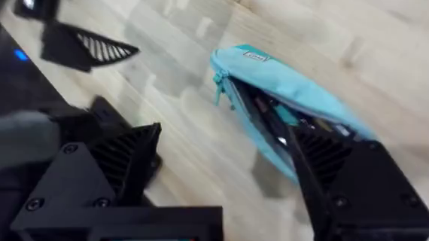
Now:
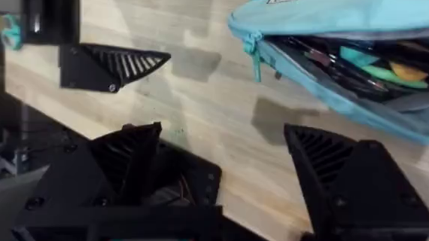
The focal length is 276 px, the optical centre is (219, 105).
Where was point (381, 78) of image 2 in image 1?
hidden
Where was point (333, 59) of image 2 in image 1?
[270, 110]
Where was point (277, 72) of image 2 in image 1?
[232, 105]
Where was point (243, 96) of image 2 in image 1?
[202, 111]
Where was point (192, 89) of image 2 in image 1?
[166, 90]
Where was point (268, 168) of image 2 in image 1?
[197, 173]
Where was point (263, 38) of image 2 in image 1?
[228, 77]
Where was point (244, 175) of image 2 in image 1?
[177, 172]
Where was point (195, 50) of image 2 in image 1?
[181, 62]
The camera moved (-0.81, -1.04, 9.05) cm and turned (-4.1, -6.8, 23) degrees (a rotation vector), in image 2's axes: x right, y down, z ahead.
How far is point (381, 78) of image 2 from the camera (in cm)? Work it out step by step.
Match in image 1: hidden, so can't triangulate
Depth by eye ≈ 25.2 cm
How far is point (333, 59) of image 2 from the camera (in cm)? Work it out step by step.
Match in image 1: (270, 110)
Lens distortion: small
Corrected for the turn = (270, 110) rotated by (4.1, 6.8, -23) degrees = (298, 63)
Parallax in x = 298 - 333 = -35 px
Pixels from centre = 298 - 219 = 79 px
Depth = (focal length × move right - pixels from centre × move ahead) / parallax = (276 × (-0.81) - 79 × 9.05) / (-35) = (-223.56 - 714.95) / (-35) = -938.51 / (-35) = 26.8 cm
